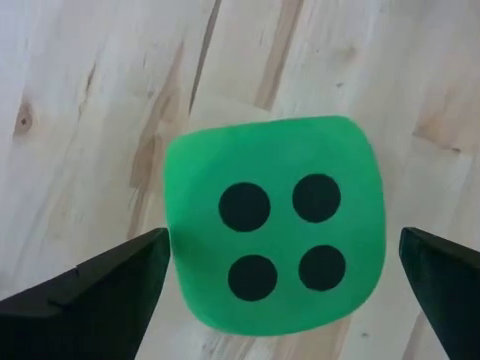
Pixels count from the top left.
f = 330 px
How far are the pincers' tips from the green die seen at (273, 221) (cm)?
0.9 cm
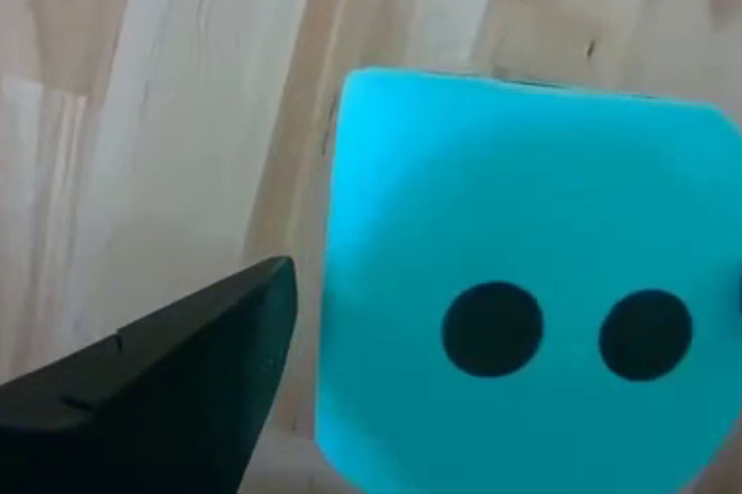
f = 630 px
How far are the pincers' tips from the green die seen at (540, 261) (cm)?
1.2 cm
